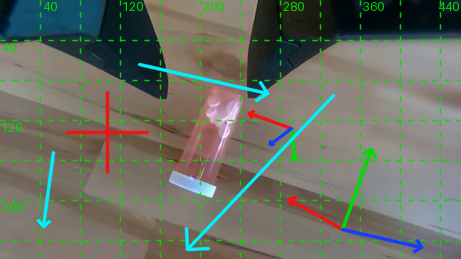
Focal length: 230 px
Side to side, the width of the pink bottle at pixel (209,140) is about 2.4 centimetres.
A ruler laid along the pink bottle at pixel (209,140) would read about 6.8 centimetres.
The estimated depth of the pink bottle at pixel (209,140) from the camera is 14.6 centimetres.
